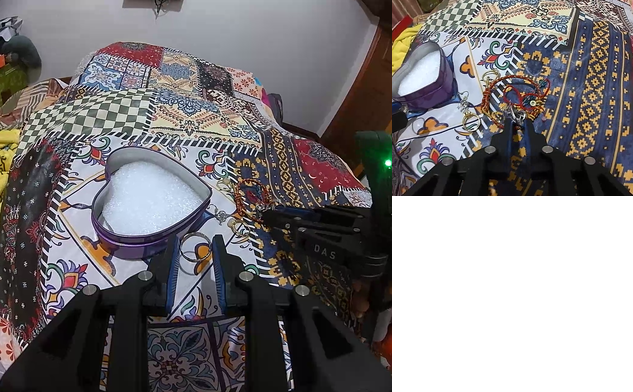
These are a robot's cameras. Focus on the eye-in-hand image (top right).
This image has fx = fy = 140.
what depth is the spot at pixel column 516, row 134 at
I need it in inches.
Approximately 4.8 inches.
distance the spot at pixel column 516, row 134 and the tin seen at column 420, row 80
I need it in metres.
They're about 0.135 metres apart.
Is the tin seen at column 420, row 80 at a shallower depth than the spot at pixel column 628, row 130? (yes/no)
No
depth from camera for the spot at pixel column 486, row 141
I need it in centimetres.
Roughly 12.3 centimetres.
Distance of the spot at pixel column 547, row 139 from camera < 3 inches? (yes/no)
No
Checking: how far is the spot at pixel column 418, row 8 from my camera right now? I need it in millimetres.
1132 millimetres.
